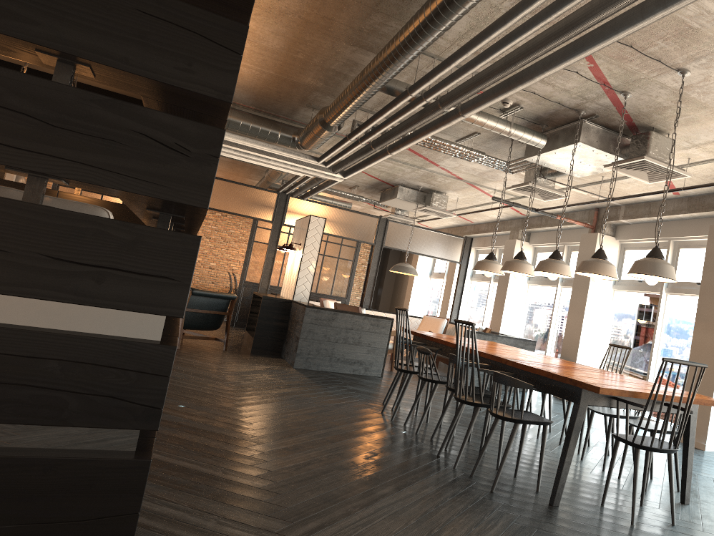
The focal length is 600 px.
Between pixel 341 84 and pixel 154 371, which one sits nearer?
pixel 154 371

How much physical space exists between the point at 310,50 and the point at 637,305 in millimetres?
5754

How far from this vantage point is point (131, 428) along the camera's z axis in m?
2.30

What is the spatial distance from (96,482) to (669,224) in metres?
7.53

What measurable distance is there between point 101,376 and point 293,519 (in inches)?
48.1

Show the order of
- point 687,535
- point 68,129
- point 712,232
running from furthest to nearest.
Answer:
point 712,232
point 687,535
point 68,129

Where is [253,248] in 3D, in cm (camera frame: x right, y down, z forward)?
(-197, -39, 1337)

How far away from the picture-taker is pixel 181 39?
7.62 ft

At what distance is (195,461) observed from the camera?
380cm

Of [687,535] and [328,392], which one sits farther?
[328,392]

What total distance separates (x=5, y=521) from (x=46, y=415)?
1.08 feet

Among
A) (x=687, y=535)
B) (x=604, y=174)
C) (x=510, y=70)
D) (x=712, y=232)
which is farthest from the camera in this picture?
(x=604, y=174)

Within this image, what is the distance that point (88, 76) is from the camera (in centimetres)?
249

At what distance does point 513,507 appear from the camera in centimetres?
342

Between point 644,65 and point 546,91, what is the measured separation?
1079 mm

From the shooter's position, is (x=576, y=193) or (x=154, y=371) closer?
(x=154, y=371)

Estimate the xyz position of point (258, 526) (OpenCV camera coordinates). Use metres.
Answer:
(-0.41, 1.15, 2.90)

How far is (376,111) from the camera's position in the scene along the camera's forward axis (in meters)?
6.85

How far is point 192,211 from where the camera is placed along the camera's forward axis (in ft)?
8.45

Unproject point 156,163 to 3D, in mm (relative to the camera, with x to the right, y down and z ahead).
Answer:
(-637, -349, 2308)

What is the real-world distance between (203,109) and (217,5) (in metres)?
0.39

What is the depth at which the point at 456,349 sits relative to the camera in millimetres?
4443

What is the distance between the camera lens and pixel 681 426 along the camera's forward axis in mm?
3312
